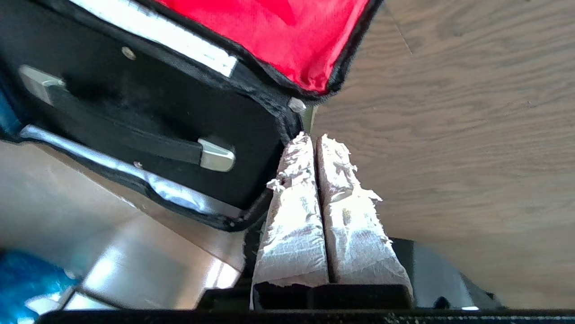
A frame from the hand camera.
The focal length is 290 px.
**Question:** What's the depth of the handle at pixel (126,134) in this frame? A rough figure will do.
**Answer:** 26 cm

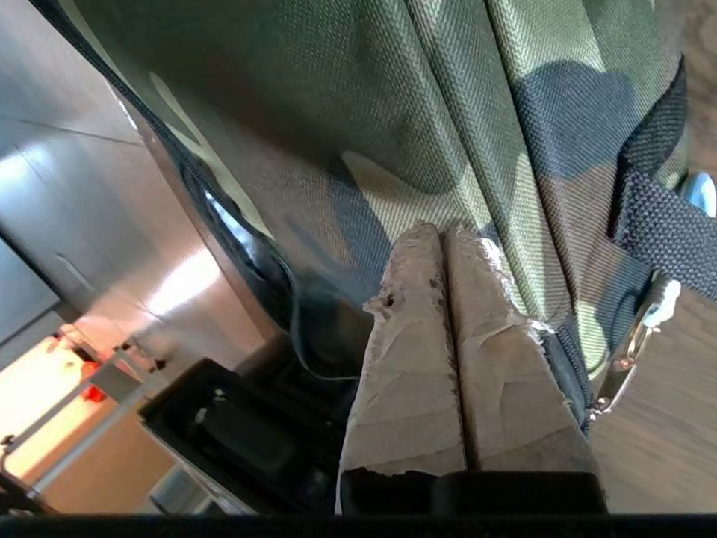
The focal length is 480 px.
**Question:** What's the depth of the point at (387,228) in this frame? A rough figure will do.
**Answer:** 17 cm

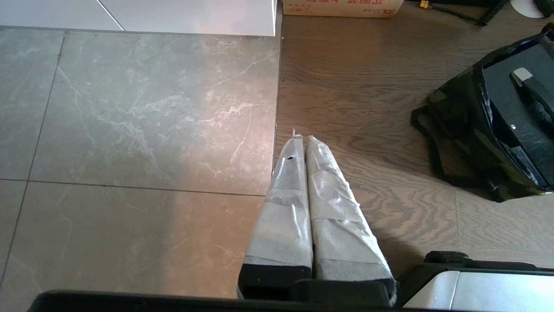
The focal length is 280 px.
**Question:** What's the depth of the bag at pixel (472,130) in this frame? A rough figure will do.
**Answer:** 57 cm

